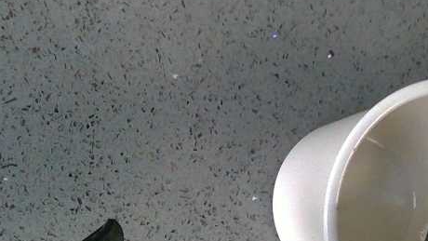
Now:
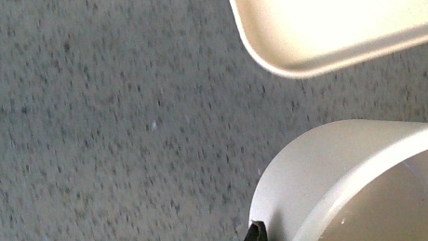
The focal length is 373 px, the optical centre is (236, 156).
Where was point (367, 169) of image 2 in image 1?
moved
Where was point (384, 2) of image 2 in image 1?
out of view
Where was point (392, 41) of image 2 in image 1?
out of view
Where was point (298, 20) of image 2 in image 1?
out of view
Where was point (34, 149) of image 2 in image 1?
out of view
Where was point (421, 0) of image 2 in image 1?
out of view
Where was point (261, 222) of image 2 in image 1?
on the gripper
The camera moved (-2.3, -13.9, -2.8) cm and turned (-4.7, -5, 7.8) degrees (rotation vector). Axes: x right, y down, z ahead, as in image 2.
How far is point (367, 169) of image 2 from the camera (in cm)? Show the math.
Match in image 1: it moved, so can't triangulate
Estimated depth ≈ 7.0 cm
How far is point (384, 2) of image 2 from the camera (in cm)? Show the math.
Match in image 1: out of view, so can't triangulate
Estimated depth ≈ 22.3 cm
